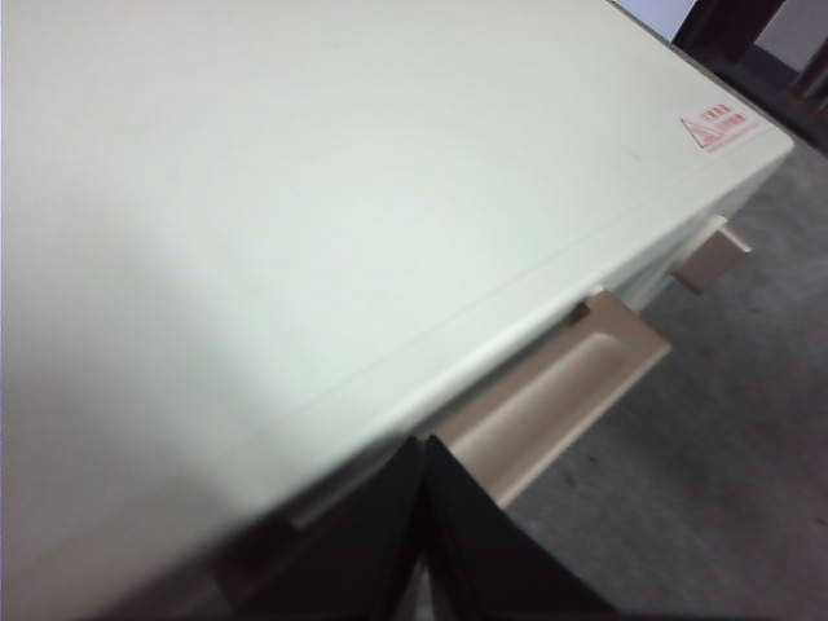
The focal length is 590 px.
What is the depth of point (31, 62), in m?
0.156
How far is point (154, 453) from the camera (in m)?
0.105
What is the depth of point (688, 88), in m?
0.254
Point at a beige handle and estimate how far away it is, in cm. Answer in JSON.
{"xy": [556, 395], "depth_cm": 15.2}
